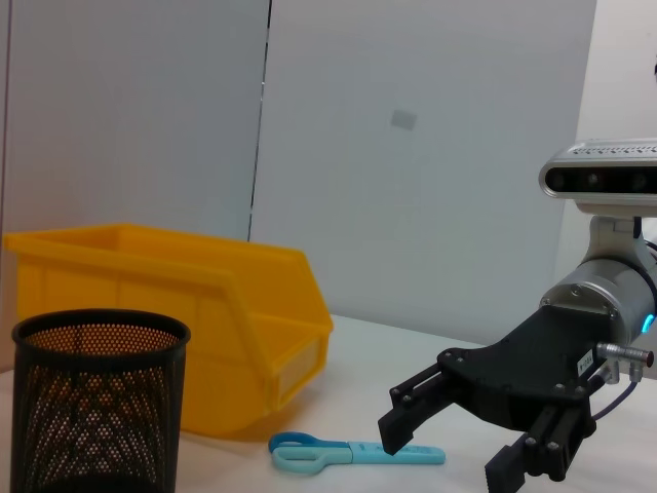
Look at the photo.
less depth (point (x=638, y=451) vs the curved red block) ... not in the image
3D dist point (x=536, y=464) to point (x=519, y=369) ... 5.9 cm
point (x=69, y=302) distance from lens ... 45.2 cm
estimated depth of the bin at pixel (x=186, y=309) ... 42.3 cm
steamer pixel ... not in the image
